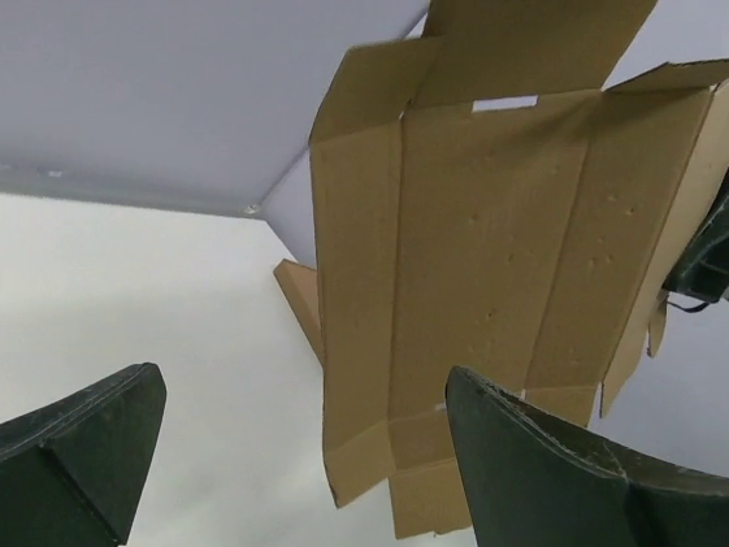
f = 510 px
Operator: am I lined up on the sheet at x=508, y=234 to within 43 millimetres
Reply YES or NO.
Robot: NO.
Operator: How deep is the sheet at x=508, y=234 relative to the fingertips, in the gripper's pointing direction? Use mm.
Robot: 102 millimetres.
